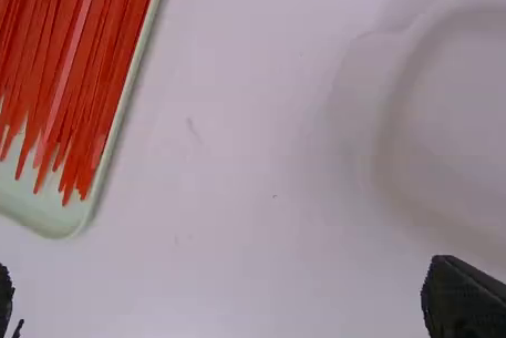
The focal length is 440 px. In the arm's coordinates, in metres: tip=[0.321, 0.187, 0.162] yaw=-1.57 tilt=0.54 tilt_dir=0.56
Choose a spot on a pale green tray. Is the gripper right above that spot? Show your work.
Pale green tray: at (11, 197)
Spot straight below the gripper: (311, 176)
Error right in the picture ≈ -0.238 m
Error up in the picture ≈ -0.024 m
Picture right, in the arm's axes = (cos(yaw), sin(yaw)) = (cos(-1.57), sin(-1.57)) = (0.001, -1.000)
Picture up, in the arm's axes = (-sin(yaw), cos(yaw)) = (1.000, 0.001)
Move = error right · picture right + error up · picture up = -0.238 · (0.001, -1.000) + (-0.024) · (1.000, 0.001) = (-0.024, 0.238) m
New position = tip + move = (0.321, 0.187) + (-0.024, 0.238) = (0.297, 0.425) m
Length of the move = √((-0.024)² + 0.238²) = 0.239 m
Lined up (within 0.02 m)? 0.239 ≥ 0.02, so no
